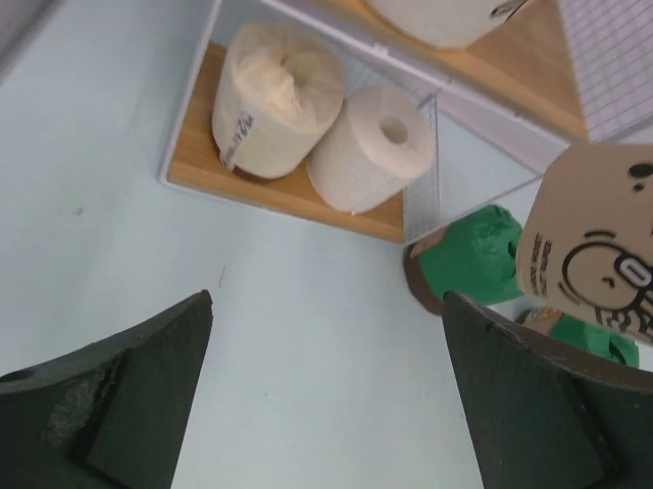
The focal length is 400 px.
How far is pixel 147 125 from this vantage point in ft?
1.34

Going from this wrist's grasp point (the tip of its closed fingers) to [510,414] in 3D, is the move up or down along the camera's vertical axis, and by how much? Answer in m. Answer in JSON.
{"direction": "down", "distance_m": 0.022}

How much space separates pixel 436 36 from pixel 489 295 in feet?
0.95

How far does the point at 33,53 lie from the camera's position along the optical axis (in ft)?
1.24

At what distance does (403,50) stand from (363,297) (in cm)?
29.3

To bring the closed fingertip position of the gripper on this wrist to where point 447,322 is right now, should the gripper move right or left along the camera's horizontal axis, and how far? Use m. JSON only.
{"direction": "right", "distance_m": 0.044}

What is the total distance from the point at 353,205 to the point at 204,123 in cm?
18.7

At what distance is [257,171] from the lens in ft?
1.35

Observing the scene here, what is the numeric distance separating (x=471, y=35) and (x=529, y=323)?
44.5cm

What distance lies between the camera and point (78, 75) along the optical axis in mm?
391

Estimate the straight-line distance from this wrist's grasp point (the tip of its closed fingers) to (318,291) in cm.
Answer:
30.1

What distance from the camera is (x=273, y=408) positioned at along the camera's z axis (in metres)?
0.39

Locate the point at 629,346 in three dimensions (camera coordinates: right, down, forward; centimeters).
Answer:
(38.3, 12.7, 50.6)

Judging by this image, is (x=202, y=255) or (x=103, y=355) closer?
(x=103, y=355)

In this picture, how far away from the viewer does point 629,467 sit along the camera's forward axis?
0.06m

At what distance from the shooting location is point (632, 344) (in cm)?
51.0

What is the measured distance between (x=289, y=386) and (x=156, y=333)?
12.61 inches

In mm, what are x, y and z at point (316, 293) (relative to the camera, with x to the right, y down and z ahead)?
(-15, 52, 446)

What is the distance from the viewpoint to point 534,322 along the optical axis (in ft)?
1.84

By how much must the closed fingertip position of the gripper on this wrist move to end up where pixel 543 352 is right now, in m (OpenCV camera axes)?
(0.048, 0.005, -0.064)

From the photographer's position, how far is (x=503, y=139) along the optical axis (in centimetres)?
71.2

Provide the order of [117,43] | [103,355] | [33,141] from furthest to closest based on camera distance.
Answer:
[117,43], [33,141], [103,355]

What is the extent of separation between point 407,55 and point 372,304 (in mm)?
298

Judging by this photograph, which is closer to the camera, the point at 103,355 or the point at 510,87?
the point at 103,355

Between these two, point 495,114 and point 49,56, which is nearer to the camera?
point 49,56

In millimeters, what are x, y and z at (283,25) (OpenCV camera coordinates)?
(-43, -204, 364)

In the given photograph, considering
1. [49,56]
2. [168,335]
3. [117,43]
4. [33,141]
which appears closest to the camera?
[168,335]
